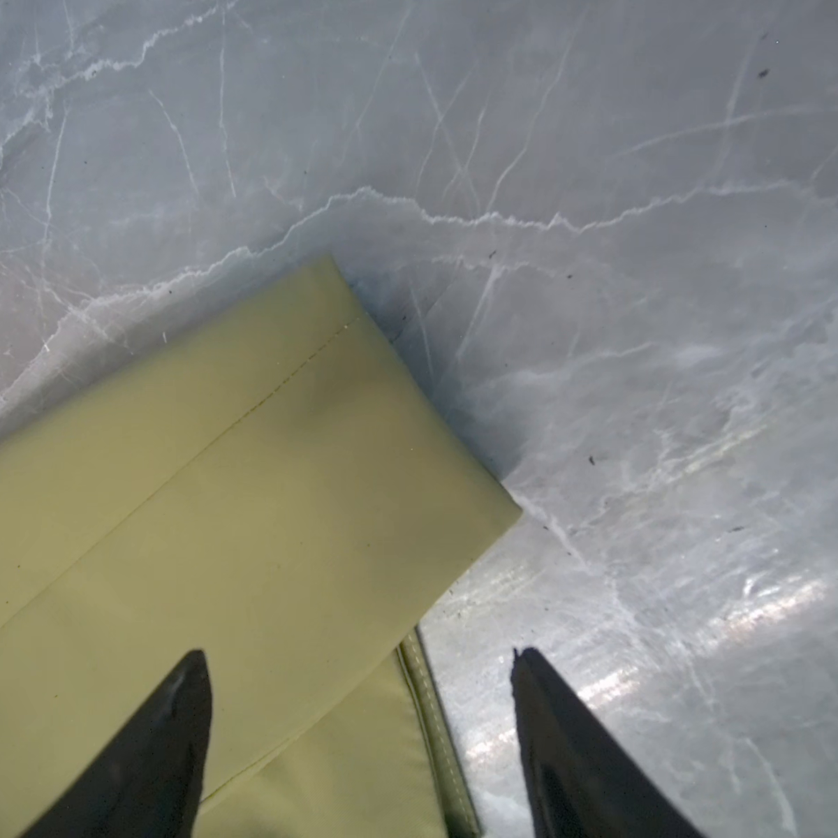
Along where the gripper points, the separation between its tips and the skirt near <177, 509> is 0.090 m.
The sideways correction needed to align the end effector with the skirt near <177, 509> is 0.076 m to the left.
